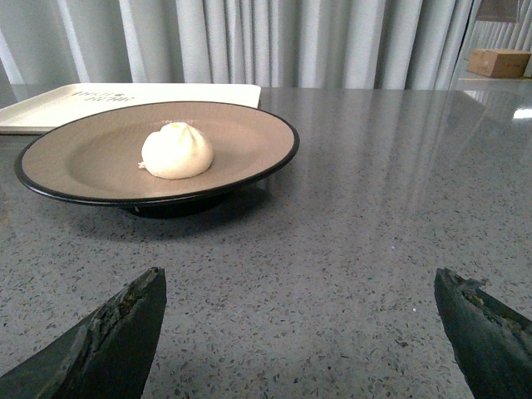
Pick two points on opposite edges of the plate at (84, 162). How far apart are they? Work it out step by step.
Physical size ≈ 21.1 cm
Opposite edges: (16, 172), (297, 137)
Size in the image = √((297 − 16)² + (172 − 137)²) = 283 px
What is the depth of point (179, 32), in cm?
66.9
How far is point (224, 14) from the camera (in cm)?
63.1
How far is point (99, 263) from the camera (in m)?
0.21
